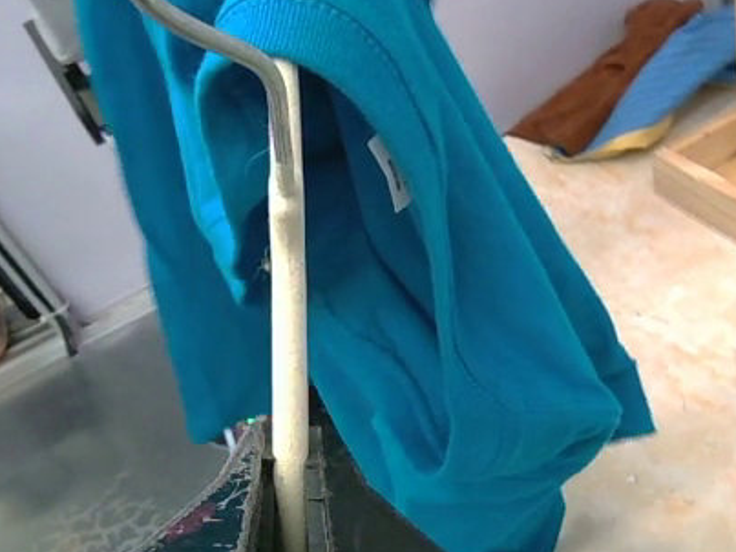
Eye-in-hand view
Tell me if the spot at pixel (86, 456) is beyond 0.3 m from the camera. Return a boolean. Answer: true
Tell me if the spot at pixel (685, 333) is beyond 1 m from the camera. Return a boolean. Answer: false
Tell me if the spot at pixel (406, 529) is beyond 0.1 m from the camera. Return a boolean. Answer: false
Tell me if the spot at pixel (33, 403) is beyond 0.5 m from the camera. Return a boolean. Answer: true
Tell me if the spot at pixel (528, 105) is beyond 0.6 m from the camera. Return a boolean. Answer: true
